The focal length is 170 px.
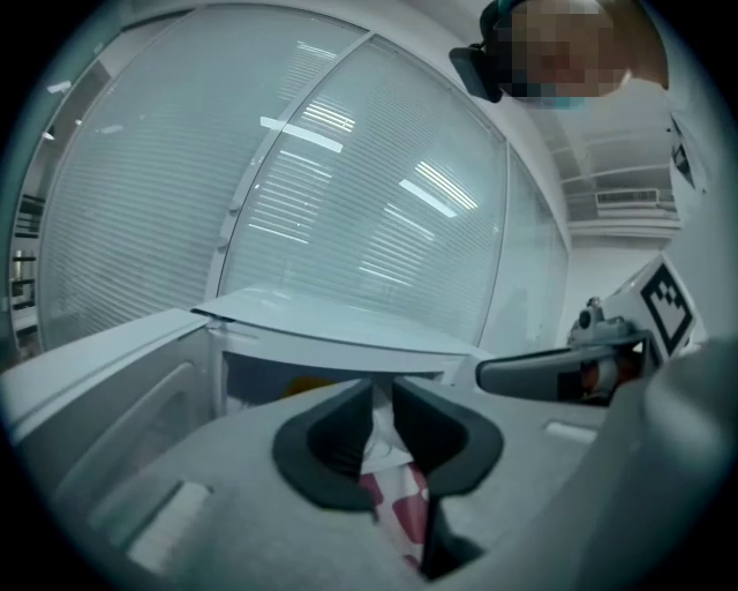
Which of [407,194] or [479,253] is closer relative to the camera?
[407,194]

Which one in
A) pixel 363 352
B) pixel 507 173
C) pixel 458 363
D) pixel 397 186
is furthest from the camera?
pixel 507 173

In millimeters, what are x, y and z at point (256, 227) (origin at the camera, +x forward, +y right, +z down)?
(407, -318, -181)

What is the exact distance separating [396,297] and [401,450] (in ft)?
1.48

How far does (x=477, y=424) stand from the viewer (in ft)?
0.15

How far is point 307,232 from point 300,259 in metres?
0.08

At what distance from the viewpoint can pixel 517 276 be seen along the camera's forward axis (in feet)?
3.36

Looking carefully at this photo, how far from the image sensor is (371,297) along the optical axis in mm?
569

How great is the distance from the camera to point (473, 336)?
2.755 ft

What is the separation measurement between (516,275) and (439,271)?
0.80 m

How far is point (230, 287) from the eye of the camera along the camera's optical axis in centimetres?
39.4

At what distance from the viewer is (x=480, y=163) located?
755 mm

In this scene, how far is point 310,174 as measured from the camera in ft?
1.46

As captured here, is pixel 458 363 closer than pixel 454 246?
Yes

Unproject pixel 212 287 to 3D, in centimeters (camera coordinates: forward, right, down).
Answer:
(37.2, -43.3, -1.6)

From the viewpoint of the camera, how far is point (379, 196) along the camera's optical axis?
1.777ft

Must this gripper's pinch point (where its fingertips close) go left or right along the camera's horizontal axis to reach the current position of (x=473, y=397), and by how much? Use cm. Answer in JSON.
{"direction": "right", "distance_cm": 3.5}

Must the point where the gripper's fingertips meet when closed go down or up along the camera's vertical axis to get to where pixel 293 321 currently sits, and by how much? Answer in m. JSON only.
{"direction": "up", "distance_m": 0.023}

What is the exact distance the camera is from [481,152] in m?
0.76

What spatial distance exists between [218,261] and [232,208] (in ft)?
0.49

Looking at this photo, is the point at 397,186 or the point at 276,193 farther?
the point at 397,186

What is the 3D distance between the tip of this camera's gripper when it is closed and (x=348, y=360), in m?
0.08

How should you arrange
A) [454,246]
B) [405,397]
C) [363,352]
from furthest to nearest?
[454,246] > [363,352] > [405,397]

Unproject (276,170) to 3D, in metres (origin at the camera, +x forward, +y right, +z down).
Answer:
(0.402, -0.279, -0.358)

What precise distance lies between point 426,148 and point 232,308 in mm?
862

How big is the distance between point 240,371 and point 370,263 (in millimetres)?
453

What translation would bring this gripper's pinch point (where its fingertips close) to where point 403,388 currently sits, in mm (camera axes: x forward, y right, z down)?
(-26, 8, -4)
